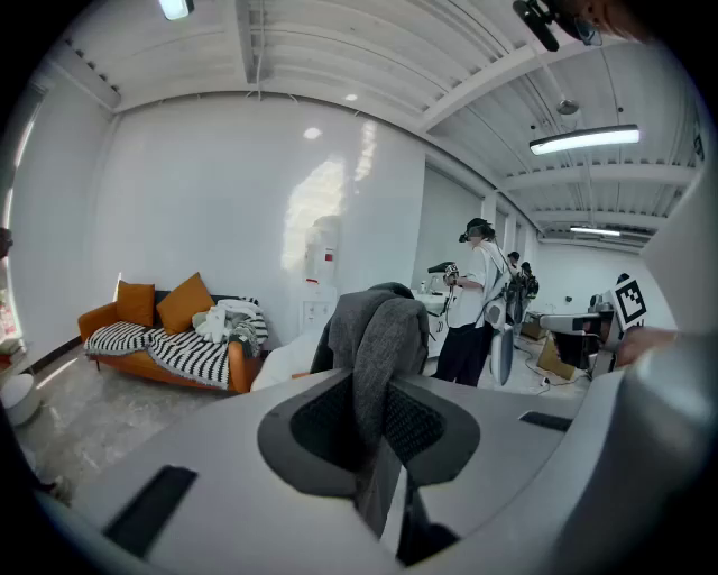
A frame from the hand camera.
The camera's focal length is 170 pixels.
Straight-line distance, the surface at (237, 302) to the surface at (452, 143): 2.98 meters.
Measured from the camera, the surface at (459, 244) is 2.39 meters away.
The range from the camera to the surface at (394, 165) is 1.63 meters.
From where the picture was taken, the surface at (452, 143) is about 1.64 meters away.
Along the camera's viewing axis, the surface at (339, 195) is 1.50 meters out.
